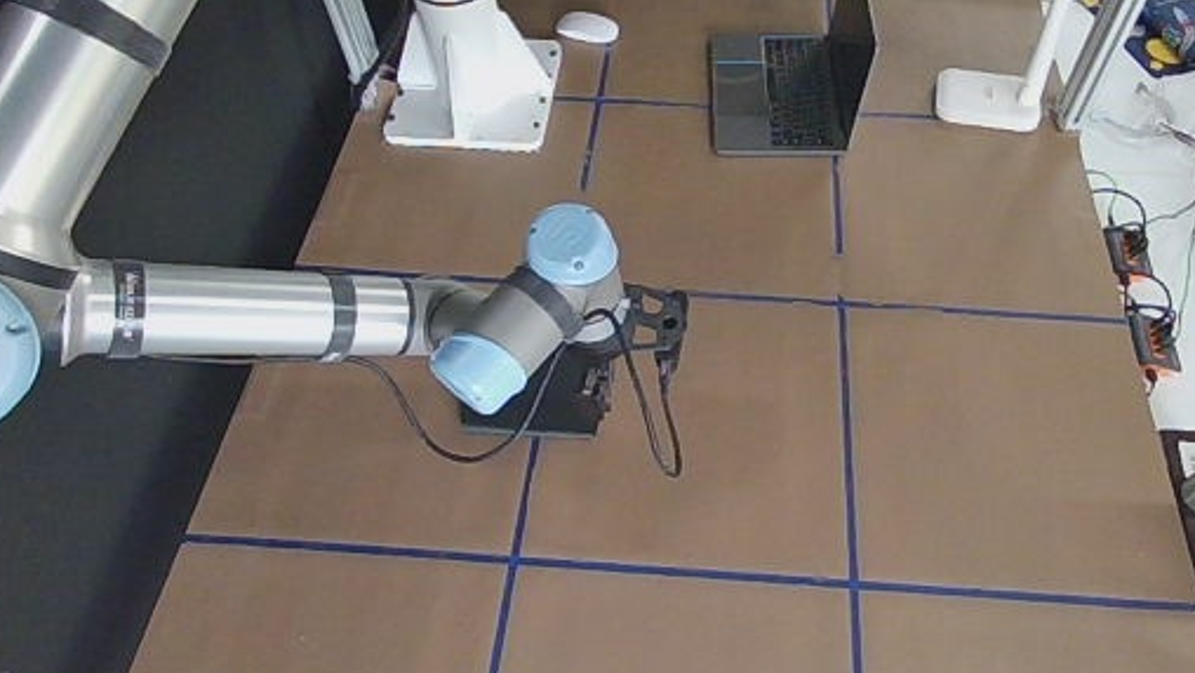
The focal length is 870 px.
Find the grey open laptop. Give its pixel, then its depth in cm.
(786, 95), 147.4 cm
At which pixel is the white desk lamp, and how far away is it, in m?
(975, 97), 1.454 m
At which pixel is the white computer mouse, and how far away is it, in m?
(589, 27), 1.561 m
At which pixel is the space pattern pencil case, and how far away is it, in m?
(1175, 27), 1.727 m
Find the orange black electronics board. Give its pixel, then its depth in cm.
(1151, 332), 128.9 cm
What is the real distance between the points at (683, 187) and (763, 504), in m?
0.537
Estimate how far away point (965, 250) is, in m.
1.297
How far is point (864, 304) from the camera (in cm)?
123.5
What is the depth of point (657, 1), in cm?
164.0
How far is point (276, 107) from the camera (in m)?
1.381
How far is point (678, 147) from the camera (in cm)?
141.5
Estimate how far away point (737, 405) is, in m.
1.144
